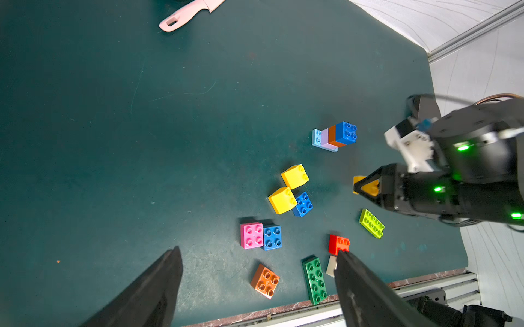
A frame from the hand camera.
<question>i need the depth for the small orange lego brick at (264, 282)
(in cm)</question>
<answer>27.7</answer>
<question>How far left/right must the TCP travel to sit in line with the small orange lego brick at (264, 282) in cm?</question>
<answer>0.8 to the right</answer>
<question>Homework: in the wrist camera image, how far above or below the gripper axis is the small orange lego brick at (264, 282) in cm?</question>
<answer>19.2 down</answer>
